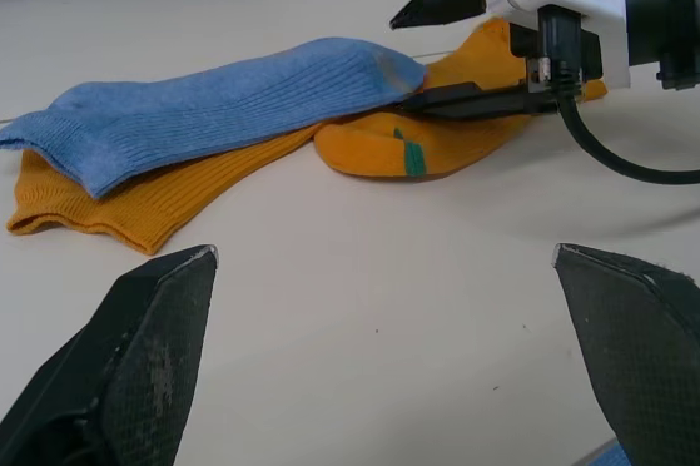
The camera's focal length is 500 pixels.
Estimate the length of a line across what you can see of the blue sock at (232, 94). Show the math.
True span ≈ 18.4 cm
Edge pixels: (43, 156), (380, 47)
Span in pixels = √((380 − 43)² + (156 − 47)²) = 354 px
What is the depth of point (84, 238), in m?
0.208
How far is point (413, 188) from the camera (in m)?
0.240
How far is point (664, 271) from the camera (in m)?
0.073
